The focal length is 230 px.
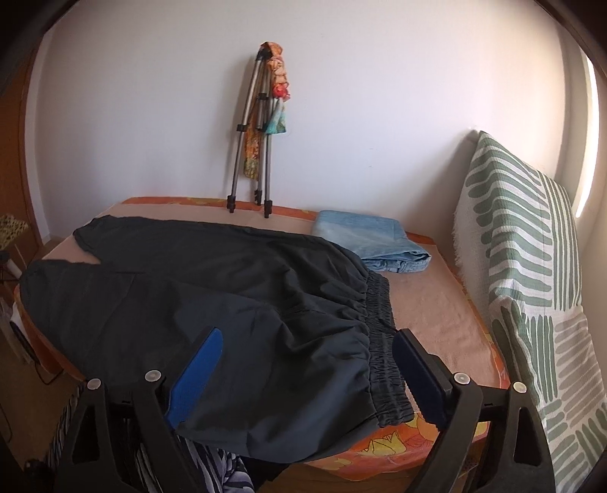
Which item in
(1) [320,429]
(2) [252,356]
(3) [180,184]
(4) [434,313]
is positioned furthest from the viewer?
(3) [180,184]

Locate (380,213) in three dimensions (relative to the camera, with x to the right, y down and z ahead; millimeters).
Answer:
(237, -150, 714)

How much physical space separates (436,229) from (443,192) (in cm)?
13.5

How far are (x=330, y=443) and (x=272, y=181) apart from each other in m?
0.682

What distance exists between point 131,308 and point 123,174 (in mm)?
776

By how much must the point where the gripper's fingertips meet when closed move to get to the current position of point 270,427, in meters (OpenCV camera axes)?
(-0.039, 0.142, 0.072)

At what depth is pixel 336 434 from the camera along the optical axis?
0.209 meters

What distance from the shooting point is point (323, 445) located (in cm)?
19.9

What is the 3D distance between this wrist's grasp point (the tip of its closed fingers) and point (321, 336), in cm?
17.7

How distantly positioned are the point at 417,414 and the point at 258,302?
28.4cm

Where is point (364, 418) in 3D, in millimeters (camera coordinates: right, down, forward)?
(67, 183, 220)

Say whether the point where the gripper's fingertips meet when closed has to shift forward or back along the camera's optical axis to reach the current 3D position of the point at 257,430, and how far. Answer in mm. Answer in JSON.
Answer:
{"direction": "forward", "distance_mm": 68}

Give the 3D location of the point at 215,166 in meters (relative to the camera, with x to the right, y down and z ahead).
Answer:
(-0.309, -0.319, 0.710)

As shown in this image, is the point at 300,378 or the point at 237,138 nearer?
the point at 300,378

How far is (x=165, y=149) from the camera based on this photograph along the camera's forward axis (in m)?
0.672

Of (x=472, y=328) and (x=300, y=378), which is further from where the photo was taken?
(x=472, y=328)

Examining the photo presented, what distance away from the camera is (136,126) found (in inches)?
23.96

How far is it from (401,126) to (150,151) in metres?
0.876

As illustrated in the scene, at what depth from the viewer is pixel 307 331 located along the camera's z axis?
0.304 metres

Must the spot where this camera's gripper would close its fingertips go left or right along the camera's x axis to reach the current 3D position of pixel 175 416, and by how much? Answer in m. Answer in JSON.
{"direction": "left", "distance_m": 0.045}

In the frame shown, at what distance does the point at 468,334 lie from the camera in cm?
35.4

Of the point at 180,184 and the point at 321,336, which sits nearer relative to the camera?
the point at 321,336

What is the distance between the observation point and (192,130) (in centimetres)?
63.7

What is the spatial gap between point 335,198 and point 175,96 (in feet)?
2.184

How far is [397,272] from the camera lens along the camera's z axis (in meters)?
0.496

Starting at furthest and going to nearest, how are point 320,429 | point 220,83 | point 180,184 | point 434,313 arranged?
point 180,184, point 220,83, point 434,313, point 320,429

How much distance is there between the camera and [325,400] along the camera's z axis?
23.2cm
